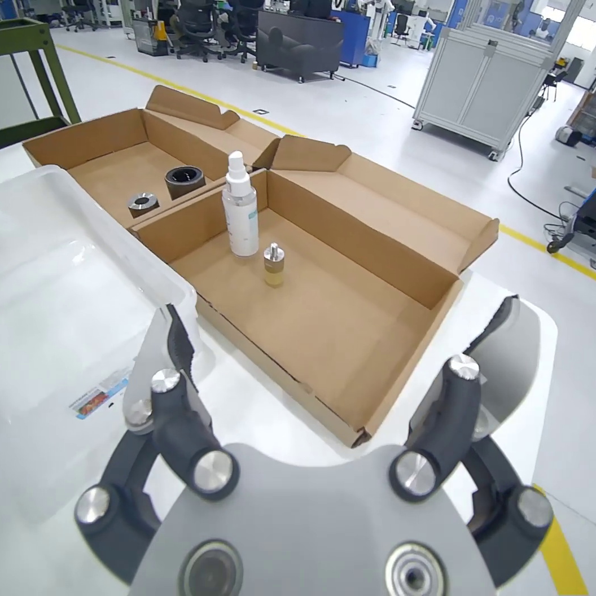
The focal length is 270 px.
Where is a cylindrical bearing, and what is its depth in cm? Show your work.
Location: (184, 179)
Endpoints: (167, 186), (201, 170)
Size in pixels = √((201 − 167)² + (186 − 170)²) = 38 px
Real size ≈ 5.1 cm
Distance from the camera = focal length × real size ÷ size in pixels = 270 × 5.1 ÷ 38 = 36.2 cm
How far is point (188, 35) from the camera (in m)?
3.28
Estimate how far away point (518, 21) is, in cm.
174.0
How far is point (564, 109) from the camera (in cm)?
409.0
